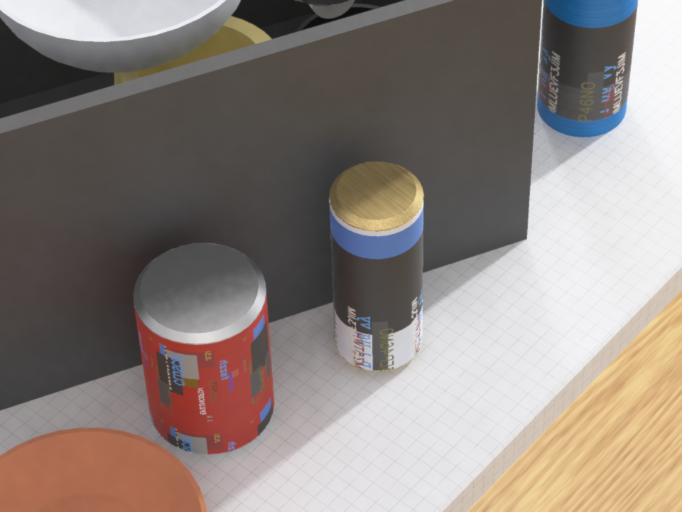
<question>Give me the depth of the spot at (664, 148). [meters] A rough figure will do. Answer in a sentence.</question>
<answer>The distance between the lens and the spot at (664, 148) is 1.4 meters.</answer>
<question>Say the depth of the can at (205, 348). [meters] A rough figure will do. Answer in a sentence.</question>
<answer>The camera's distance to the can at (205, 348) comes out to 1.2 meters.</answer>
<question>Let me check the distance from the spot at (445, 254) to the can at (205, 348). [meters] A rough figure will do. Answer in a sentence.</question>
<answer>The vector from the spot at (445, 254) to the can at (205, 348) has a length of 0.2 meters.</answer>
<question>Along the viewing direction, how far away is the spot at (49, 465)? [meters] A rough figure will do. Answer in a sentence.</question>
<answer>The spot at (49, 465) appears at a camera distance of 1.2 meters.</answer>
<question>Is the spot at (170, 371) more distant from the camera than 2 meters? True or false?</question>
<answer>False</answer>
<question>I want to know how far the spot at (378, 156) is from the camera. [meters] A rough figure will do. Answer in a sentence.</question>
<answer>The spot at (378, 156) is at a depth of 1.2 meters.</answer>
